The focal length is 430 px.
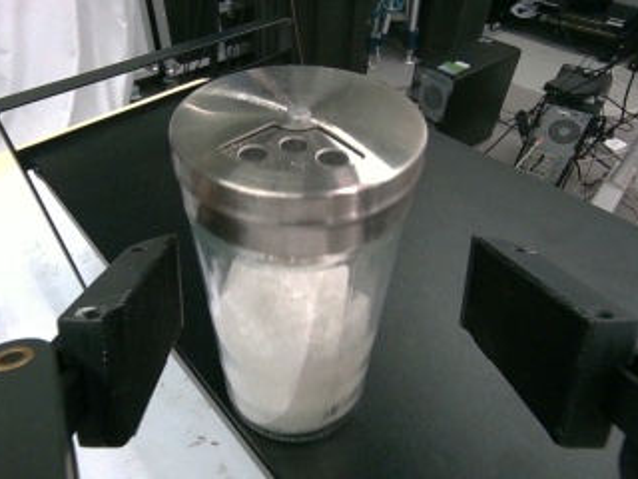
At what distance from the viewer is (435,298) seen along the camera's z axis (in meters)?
0.181

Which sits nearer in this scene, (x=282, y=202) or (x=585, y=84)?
(x=282, y=202)

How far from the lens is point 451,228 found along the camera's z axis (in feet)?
0.695

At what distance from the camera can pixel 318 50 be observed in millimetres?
1896

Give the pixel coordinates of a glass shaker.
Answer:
(300, 248)

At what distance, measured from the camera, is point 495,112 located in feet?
5.789

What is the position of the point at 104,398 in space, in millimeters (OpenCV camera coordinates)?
(-34, 25, 65)

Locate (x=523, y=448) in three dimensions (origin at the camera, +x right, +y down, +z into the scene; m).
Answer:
(0.063, 0.065, 0.140)

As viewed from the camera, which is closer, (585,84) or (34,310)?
(34,310)

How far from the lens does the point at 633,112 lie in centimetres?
205.4

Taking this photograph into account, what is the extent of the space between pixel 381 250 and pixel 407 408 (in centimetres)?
8.4

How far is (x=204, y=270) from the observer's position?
0.096 meters

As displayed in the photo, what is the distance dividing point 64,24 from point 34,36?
0.354 ft

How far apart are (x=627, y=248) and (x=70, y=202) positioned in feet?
0.885

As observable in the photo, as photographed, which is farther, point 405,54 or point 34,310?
point 405,54

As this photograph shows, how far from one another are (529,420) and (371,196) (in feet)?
0.384

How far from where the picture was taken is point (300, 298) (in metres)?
0.086

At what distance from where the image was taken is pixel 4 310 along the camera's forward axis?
0.336 meters
